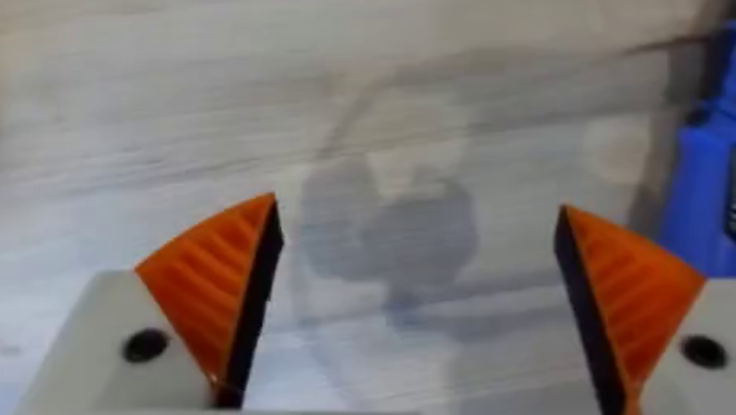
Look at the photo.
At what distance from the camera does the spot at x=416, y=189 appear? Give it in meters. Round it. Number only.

0.31

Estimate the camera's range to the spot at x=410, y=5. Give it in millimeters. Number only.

306

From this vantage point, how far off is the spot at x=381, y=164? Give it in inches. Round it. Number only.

12

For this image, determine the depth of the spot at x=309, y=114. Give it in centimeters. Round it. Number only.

31

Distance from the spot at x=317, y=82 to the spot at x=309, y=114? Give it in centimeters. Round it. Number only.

2

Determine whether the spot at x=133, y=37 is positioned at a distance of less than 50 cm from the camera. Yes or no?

yes

